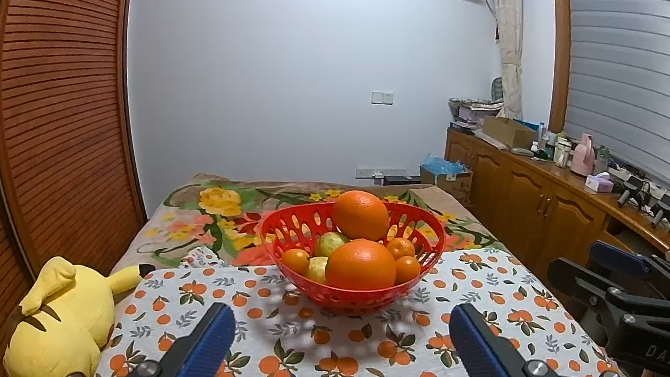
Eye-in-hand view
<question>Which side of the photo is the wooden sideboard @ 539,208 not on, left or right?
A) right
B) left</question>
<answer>B</answer>
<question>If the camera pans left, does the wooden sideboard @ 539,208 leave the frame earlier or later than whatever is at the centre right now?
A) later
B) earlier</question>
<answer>B</answer>
